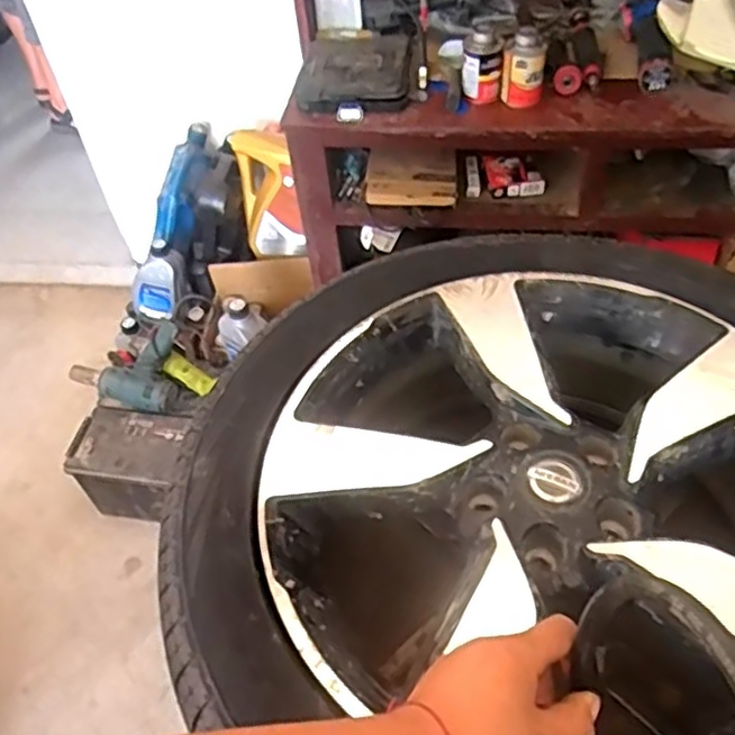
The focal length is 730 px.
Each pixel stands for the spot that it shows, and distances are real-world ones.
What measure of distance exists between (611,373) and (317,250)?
775 millimetres

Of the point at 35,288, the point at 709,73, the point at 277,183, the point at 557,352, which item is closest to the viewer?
the point at 557,352

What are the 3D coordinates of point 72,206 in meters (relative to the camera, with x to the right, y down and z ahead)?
(-0.912, -0.498, 2.243)

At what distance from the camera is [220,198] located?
1620 mm

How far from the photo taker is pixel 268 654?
52.0cm

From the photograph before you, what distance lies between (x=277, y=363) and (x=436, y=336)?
17.0 cm

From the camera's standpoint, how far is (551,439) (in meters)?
0.639

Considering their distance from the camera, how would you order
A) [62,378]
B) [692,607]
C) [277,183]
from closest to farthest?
[692,607] → [277,183] → [62,378]

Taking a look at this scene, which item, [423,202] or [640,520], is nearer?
[640,520]

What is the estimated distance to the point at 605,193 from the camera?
129.0cm

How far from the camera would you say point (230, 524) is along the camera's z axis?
0.586 m

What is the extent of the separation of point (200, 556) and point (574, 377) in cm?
42.6

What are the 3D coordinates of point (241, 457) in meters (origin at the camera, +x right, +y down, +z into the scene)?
(-0.110, 0.079, 0.631)

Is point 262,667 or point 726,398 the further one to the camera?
point 726,398

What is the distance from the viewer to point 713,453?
62.3 cm

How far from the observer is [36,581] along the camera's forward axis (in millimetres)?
1493

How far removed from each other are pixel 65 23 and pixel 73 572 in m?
1.272

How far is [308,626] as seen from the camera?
0.534 meters

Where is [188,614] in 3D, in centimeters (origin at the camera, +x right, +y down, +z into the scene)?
(-13.5, 18.5, 54.6)

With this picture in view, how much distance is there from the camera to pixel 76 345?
6.366 feet

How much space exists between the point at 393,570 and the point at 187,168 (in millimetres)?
1169

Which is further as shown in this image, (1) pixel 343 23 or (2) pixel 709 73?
(1) pixel 343 23

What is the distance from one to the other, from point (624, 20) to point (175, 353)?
1.112 m
